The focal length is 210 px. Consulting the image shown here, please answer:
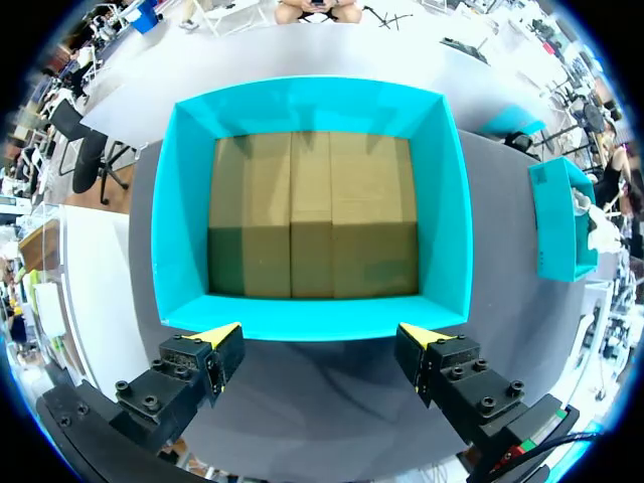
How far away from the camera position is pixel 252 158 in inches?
12.96

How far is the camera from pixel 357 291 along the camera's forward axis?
1.090 feet

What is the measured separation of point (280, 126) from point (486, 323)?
571 millimetres

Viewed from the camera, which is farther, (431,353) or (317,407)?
(317,407)

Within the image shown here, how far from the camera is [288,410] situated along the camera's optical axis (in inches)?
13.31

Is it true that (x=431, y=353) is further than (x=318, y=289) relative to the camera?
No

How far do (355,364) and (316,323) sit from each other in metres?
0.180

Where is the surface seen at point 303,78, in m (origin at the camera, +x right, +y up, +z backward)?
(-0.021, 0.207, -0.203)

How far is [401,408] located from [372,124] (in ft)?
1.843

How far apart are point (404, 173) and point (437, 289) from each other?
19.9 cm

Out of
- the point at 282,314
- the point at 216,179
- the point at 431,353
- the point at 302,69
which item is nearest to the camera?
the point at 431,353

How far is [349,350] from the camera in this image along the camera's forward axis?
0.339m

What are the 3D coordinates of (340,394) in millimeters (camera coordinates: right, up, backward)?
(39, -288, -339)

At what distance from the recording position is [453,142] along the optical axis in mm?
204

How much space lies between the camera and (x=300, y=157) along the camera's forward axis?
0.330m

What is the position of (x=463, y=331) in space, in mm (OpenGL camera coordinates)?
(294, -175, -341)

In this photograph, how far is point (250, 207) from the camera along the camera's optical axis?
330mm

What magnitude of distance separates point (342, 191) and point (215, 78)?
72.1 cm

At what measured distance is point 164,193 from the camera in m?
0.208

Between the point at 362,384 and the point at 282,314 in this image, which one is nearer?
the point at 282,314

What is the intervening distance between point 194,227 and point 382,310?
298 mm

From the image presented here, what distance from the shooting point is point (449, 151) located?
0.711 ft

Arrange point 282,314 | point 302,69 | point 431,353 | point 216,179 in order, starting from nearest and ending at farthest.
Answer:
point 431,353, point 282,314, point 216,179, point 302,69
